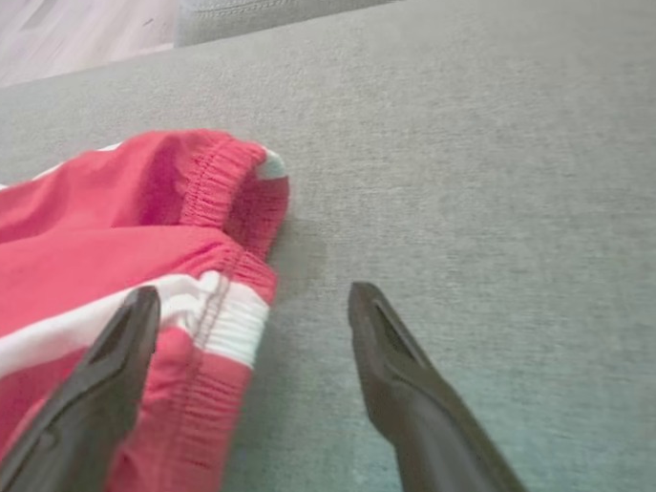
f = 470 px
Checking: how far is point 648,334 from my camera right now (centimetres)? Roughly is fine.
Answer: About 15 centimetres.
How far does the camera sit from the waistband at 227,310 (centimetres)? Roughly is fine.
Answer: Depth: 12 centimetres.
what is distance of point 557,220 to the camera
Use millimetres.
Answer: Maybe 181 millimetres.
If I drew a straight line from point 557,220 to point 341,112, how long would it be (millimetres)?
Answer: They're about 110 millimetres apart.
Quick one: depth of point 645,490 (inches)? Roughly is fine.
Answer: The camera is 5 inches from point 645,490.
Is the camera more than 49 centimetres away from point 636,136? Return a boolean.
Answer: False
